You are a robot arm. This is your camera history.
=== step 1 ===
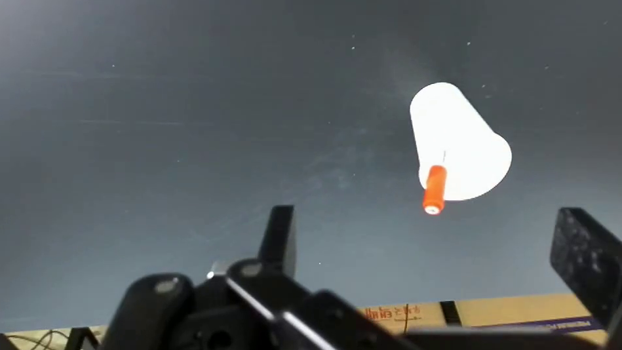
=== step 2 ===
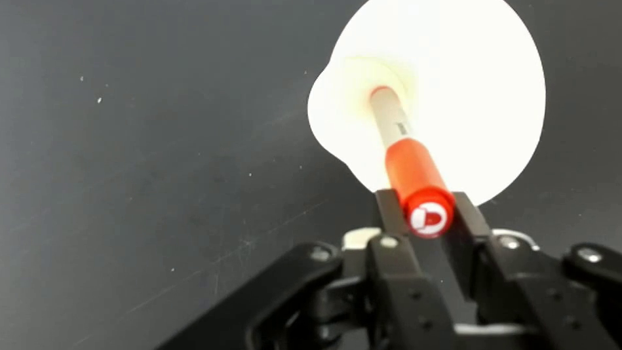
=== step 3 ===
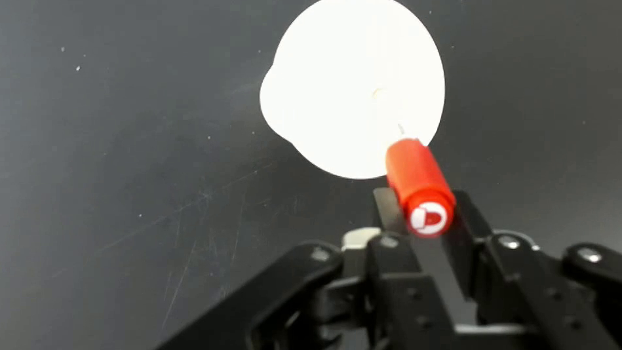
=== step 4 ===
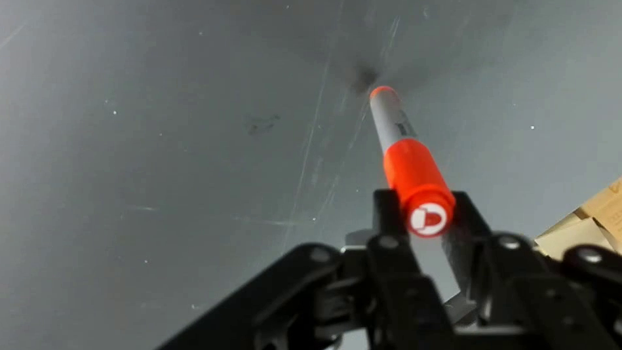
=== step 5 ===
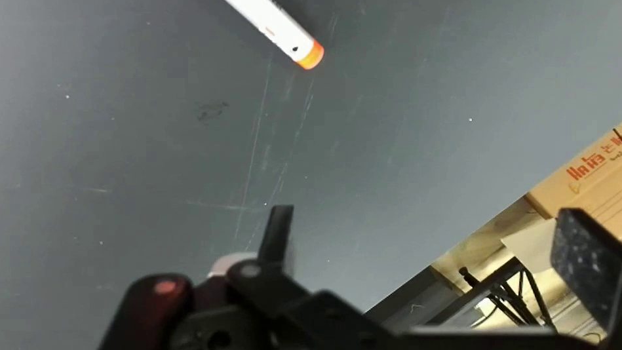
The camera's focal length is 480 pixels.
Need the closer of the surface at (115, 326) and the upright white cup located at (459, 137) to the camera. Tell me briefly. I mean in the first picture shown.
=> The surface at (115, 326).
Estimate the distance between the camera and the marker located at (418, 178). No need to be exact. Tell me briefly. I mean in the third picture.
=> It's 6 in away.
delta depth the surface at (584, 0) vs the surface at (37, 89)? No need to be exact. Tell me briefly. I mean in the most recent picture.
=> 3 in.
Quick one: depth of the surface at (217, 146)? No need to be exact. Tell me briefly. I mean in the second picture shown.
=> About 10 in from the camera.
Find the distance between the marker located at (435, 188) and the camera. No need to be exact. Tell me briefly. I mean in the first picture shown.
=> It's about 18 in away.
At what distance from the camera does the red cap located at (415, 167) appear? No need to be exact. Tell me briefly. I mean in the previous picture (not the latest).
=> It's 7 in away.
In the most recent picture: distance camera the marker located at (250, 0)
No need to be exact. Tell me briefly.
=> About 10 in.
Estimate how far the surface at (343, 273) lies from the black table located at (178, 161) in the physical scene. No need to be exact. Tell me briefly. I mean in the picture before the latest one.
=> Approximately 7 in.
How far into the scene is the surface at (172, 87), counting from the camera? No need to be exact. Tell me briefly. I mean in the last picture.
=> About 11 in from the camera.
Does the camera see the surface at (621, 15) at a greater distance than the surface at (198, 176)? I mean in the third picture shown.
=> yes
